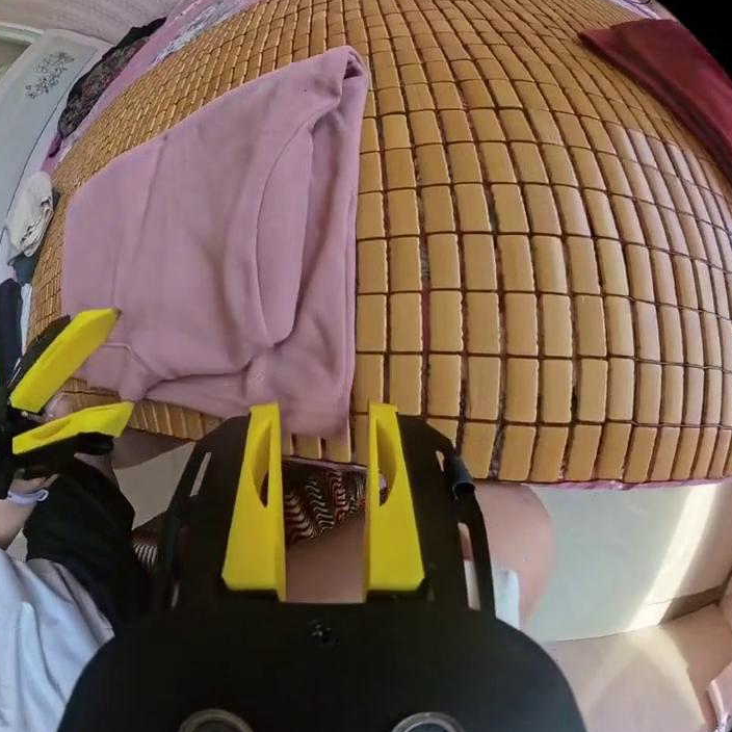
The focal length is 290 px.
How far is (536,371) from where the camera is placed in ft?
0.557

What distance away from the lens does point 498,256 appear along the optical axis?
178mm

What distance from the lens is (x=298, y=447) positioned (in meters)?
0.218

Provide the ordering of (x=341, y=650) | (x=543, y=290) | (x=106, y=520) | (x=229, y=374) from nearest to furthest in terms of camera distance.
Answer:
(x=341, y=650), (x=543, y=290), (x=229, y=374), (x=106, y=520)

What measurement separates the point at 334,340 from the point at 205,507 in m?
0.143

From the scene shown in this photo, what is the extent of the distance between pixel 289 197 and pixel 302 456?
201 millimetres

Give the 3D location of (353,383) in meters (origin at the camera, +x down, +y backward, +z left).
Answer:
(0.012, -0.201, 0.009)

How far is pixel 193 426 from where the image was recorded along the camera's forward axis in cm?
24.1

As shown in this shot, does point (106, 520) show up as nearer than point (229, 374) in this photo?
No

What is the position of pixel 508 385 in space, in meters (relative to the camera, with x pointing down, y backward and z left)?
(0.010, -0.174, -0.091)

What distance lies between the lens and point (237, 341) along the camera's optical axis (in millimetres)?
213

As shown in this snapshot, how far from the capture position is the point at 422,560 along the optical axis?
5.9cm

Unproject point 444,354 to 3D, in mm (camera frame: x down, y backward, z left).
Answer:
(-8, -186, -51)

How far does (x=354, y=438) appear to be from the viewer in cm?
20.6

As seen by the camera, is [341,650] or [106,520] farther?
[106,520]

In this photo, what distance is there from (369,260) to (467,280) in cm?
6.7

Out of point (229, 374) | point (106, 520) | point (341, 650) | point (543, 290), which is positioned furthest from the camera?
point (106, 520)

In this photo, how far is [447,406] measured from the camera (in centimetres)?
18.4

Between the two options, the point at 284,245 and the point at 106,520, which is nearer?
the point at 284,245

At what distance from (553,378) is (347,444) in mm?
148

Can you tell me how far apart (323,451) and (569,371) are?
7.18 inches

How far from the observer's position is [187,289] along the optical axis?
23.1cm

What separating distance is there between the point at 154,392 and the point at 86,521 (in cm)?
28.2
